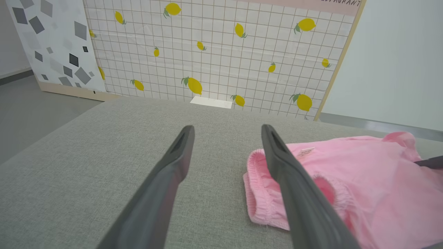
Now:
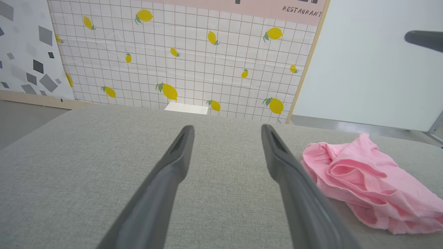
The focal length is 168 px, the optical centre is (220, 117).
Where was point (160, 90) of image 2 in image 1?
[186, 84]
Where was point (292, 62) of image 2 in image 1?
[324, 55]
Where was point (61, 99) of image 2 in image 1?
[93, 91]
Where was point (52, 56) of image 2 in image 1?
[86, 50]
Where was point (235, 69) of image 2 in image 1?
[262, 63]
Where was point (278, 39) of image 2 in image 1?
[310, 30]
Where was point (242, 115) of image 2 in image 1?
[266, 111]
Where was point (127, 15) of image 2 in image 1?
[156, 9]
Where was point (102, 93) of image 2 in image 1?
[131, 86]
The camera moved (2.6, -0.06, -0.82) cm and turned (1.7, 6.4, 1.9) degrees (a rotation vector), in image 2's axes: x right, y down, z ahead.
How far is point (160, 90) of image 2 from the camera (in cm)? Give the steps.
Same point in image 1: (186, 84)
Lens distortion: small
Corrected for the turn = (186, 84) rotated by (-1.7, -6.4, -1.9) degrees = (165, 90)
Parallax in x = 165 − 160 = 5 px, too small to triangulate
Depth ≈ 91.8 cm
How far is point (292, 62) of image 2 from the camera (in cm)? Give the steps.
Same point in image 1: (324, 55)
Lens distortion: small
Corrected for the turn = (324, 55) rotated by (-1.7, -6.4, -1.9) degrees = (297, 61)
Parallax in x = 297 − 292 = 5 px, too small to triangulate
Depth ≈ 80.8 cm
